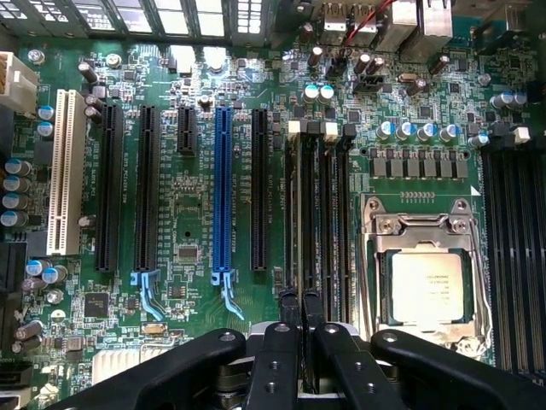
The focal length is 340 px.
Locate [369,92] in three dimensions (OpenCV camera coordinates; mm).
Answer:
(60, -72, 206)

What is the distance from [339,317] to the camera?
188 mm

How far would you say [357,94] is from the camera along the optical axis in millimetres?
206

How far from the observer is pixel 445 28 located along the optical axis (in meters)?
0.183

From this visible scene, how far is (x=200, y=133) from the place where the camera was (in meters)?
0.194

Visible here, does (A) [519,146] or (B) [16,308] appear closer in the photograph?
(B) [16,308]

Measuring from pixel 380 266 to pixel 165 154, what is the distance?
138 millimetres

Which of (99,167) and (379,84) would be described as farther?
(379,84)

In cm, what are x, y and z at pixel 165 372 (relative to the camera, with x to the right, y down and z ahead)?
(-2.7, 4.1, 8.4)

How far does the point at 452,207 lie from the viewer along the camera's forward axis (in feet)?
0.667

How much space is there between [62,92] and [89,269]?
0.094 m

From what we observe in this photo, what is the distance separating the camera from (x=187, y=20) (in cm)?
18.0

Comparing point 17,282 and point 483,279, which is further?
point 483,279

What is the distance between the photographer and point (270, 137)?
19.7 cm

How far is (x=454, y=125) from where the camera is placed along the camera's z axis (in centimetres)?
20.1

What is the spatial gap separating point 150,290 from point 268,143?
0.336 ft

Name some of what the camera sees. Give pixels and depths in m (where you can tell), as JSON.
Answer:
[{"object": "ram", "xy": [300, 318]}, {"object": "motherboard", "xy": [195, 256], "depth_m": 0.187}]

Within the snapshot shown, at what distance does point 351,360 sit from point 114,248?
0.456ft
